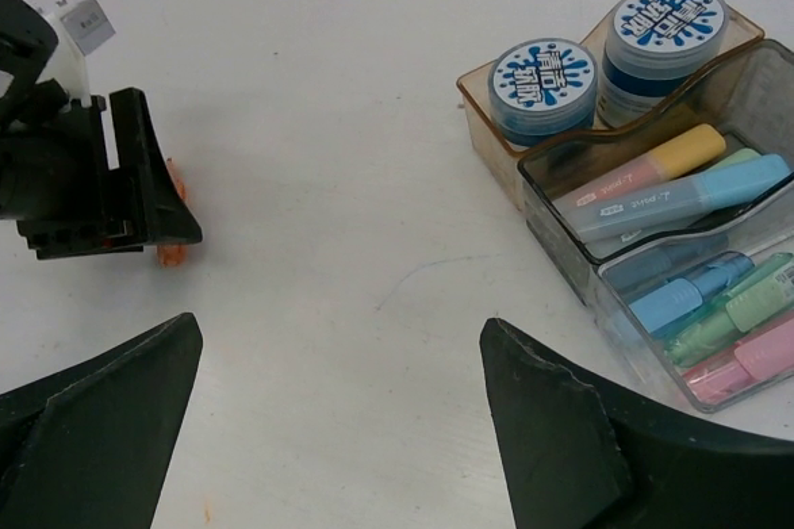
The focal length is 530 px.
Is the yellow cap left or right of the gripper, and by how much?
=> Right 21.5cm.
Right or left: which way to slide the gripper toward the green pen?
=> Right.
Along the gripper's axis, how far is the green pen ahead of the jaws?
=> Around 8.2cm.
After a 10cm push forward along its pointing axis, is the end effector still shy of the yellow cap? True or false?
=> True.
